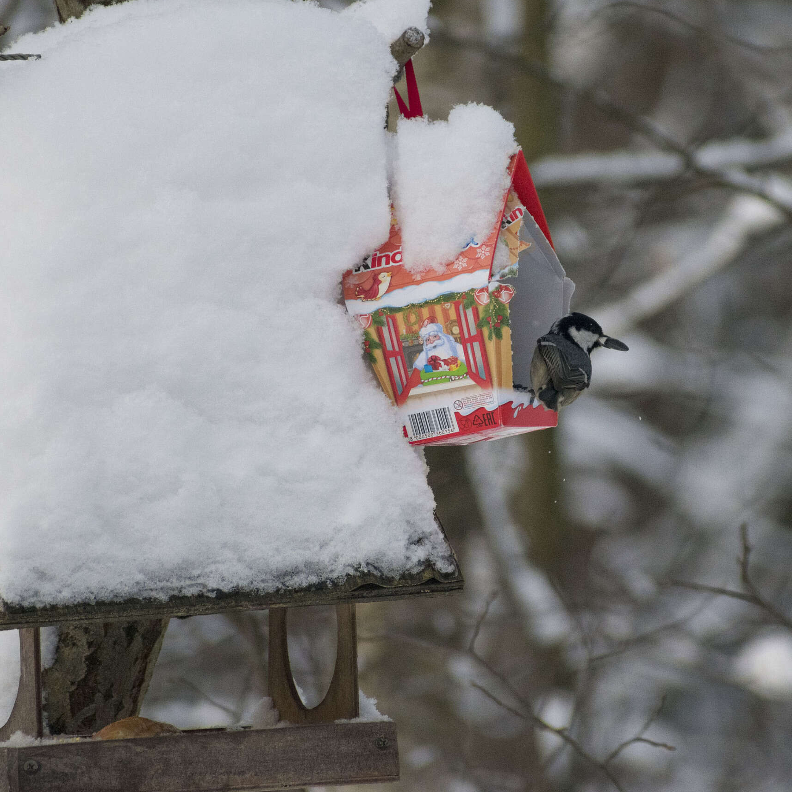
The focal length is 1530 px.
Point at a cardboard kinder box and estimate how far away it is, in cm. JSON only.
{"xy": [465, 324], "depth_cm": 97.1}
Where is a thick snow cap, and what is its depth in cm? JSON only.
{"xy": [158, 306], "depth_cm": 96.3}
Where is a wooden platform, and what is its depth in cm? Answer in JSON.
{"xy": [156, 766], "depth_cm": 99.3}
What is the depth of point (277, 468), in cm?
95.7
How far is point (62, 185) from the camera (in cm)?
97.3
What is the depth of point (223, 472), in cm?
94.8
